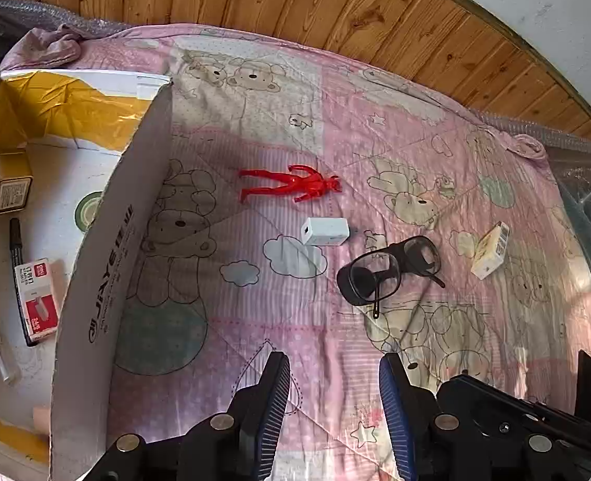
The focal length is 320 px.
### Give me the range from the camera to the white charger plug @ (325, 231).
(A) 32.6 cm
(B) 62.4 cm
A

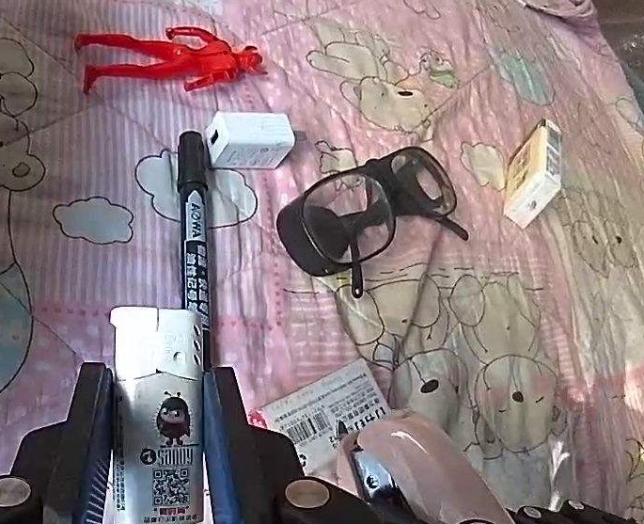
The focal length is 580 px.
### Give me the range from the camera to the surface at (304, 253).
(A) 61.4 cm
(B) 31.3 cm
B

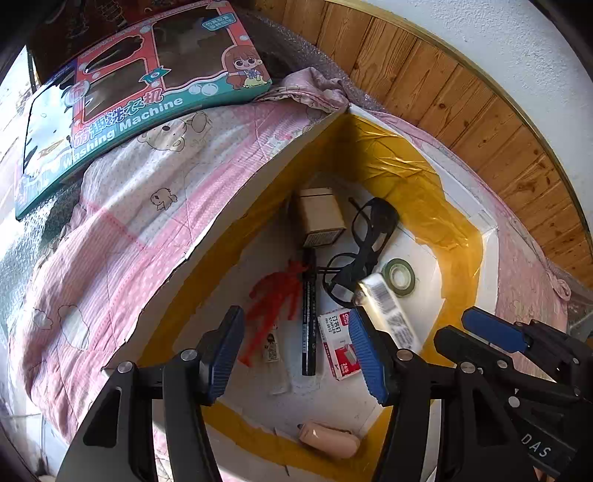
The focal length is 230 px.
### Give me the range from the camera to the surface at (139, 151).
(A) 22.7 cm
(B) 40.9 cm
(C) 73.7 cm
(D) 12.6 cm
A

